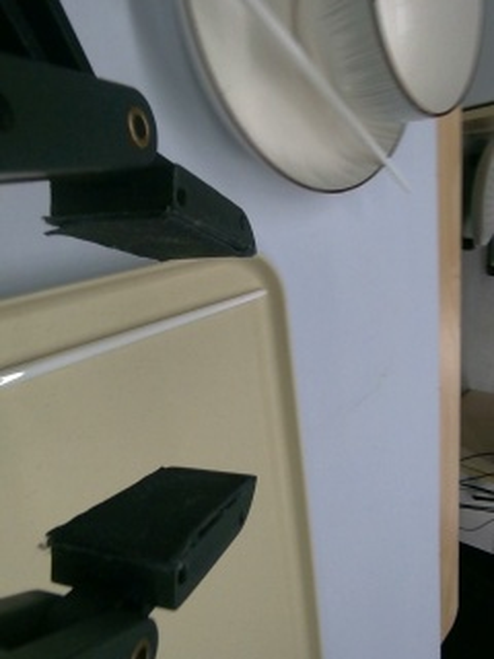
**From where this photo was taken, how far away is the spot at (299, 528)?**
303 millimeters

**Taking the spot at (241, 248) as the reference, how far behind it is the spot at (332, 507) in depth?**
243 millimeters

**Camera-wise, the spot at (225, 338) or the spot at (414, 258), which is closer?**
The spot at (225, 338)

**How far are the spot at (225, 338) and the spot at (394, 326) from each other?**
178 millimeters

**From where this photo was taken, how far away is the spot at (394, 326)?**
360 millimeters

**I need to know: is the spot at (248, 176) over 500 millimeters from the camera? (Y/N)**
N

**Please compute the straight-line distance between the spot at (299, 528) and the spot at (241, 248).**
260 millimeters

